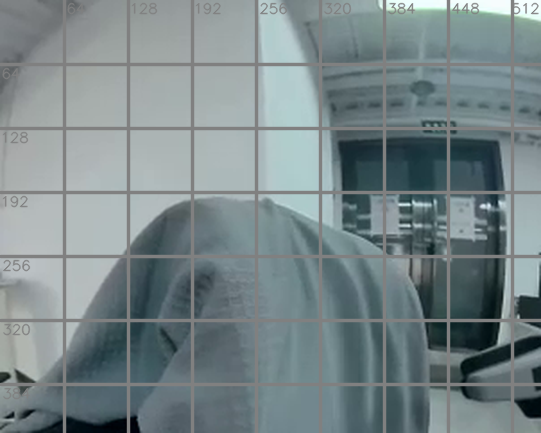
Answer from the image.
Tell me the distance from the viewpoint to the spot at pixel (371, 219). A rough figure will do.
About 3.2 m.
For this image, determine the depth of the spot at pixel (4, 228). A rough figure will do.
About 1.4 m.
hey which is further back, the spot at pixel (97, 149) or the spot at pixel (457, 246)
The spot at pixel (457, 246).
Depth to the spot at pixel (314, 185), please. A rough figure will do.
About 1.5 m.
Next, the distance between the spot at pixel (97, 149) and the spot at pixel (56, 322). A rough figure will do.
About 0.9 m.
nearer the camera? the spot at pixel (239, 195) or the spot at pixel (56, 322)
The spot at pixel (239, 195).
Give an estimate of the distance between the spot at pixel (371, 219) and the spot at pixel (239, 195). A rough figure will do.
About 2.8 m.
